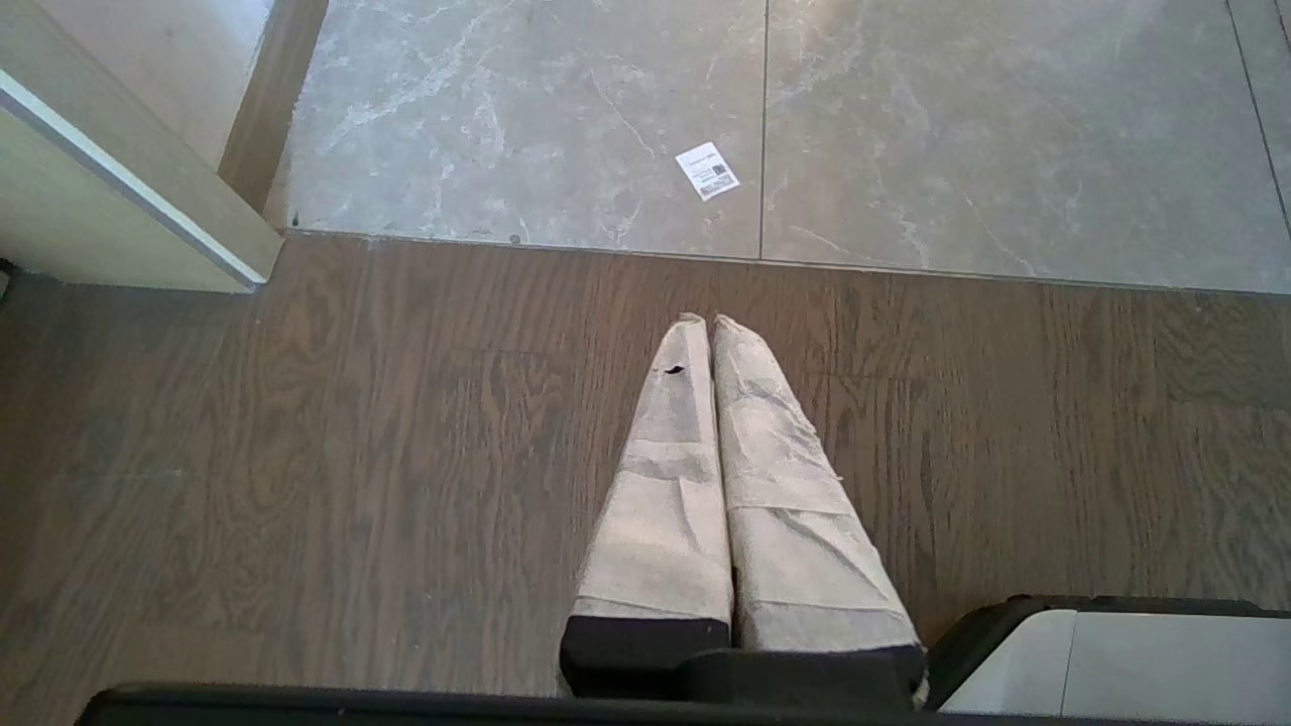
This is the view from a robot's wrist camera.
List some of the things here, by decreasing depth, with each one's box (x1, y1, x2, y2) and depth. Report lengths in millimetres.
white paper label: [676, 142, 739, 202]; 803 mm
wooden door: [0, 0, 282, 292]; 561 mm

